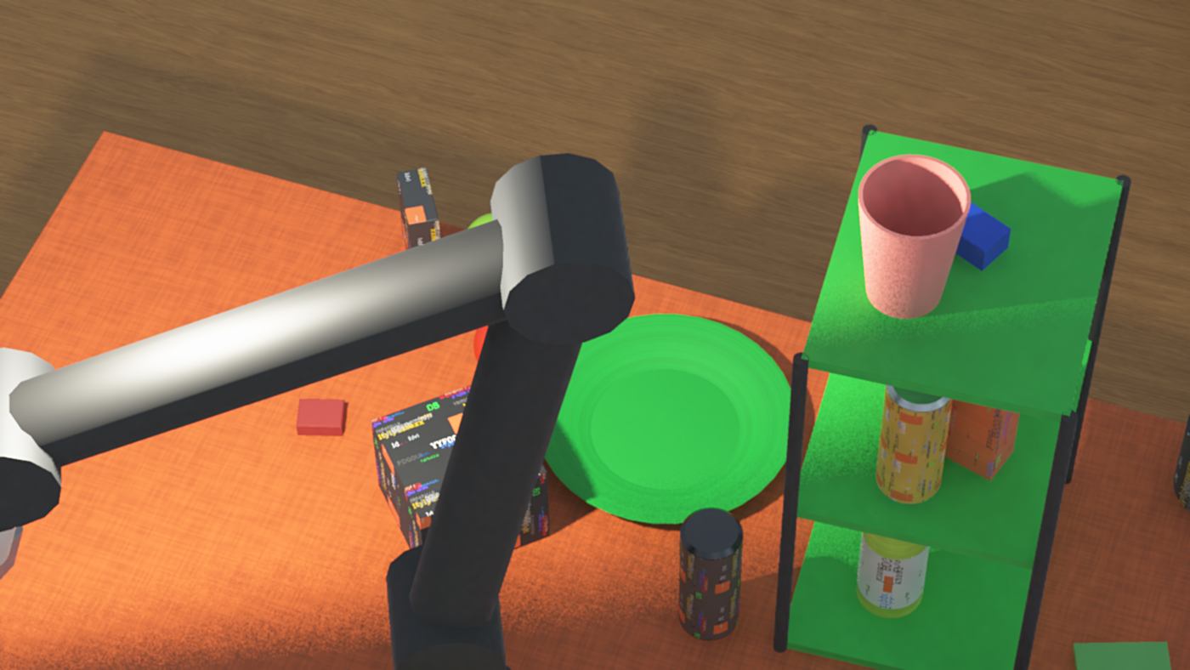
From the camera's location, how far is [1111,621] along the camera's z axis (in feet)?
8.514

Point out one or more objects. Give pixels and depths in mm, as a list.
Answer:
- plate (671,419): 2730 mm

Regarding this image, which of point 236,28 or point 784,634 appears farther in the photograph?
point 236,28

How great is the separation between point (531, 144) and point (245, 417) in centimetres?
143.1

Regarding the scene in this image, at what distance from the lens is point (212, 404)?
6.913ft

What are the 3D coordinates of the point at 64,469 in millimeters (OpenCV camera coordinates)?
(-482, 122, 2707)

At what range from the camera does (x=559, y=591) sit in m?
2.620

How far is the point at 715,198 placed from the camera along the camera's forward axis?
4.048 meters

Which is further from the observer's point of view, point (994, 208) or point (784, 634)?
point (784, 634)

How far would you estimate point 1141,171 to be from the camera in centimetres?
407.1

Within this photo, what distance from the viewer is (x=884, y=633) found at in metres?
2.578

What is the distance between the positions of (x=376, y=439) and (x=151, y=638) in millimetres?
260

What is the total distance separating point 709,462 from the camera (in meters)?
2.699

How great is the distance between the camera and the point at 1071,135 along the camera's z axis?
4.112 meters

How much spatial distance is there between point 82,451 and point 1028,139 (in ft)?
7.294

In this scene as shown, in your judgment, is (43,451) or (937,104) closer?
(43,451)

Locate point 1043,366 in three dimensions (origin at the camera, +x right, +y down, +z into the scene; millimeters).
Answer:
(339, 23, 2254)

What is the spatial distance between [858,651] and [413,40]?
1.870m
